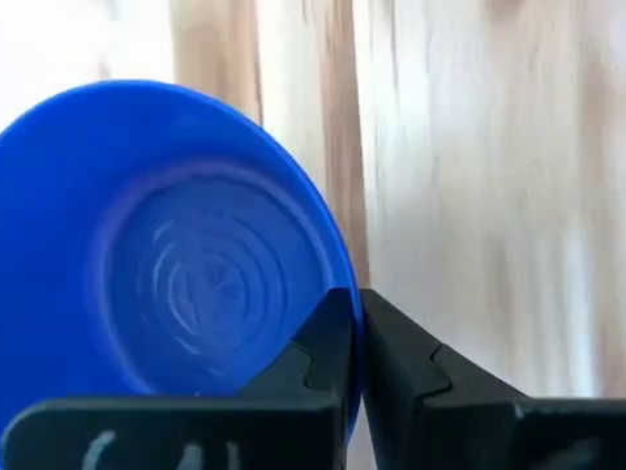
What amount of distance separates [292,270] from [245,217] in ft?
0.078

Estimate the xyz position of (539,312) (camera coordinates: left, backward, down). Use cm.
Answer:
(-9.6, -17.7, 3.3)

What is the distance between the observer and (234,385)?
0.147 meters

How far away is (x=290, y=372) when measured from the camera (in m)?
0.063

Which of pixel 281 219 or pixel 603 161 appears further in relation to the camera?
pixel 603 161

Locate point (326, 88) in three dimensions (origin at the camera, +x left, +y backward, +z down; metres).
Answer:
(-0.006, -0.197, -0.068)

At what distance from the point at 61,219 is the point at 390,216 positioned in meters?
0.128

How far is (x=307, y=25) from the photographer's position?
19.9 centimetres

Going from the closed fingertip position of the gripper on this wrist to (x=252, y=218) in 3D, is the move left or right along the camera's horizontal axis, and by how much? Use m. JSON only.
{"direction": "left", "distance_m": 0.032}

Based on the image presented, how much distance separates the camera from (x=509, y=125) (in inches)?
7.07

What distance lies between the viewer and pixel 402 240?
0.189 m

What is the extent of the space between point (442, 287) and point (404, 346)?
11.9 cm

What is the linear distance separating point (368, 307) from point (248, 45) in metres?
0.162

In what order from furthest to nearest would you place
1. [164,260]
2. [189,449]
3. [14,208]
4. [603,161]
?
[603,161] > [164,260] > [14,208] > [189,449]

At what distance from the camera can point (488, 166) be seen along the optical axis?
0.181 m

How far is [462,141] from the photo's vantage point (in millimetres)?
184

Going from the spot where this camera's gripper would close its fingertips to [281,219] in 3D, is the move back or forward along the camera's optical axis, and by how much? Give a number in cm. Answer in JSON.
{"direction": "forward", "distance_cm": 2.9}

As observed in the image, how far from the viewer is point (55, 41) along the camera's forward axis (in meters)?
0.229

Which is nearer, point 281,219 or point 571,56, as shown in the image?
point 281,219

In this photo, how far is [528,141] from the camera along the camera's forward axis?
7.00 inches

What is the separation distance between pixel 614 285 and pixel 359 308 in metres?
0.139

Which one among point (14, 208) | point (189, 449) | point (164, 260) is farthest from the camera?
point (164, 260)

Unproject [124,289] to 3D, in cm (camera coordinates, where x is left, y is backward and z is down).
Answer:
(6.7, -15.1, 1.9)

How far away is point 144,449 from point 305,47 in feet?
0.641

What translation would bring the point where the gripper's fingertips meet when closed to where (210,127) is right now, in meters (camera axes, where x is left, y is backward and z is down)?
(0.041, -0.011, -0.051)

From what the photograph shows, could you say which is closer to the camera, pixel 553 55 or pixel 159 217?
pixel 159 217

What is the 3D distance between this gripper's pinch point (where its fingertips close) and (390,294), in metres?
0.085
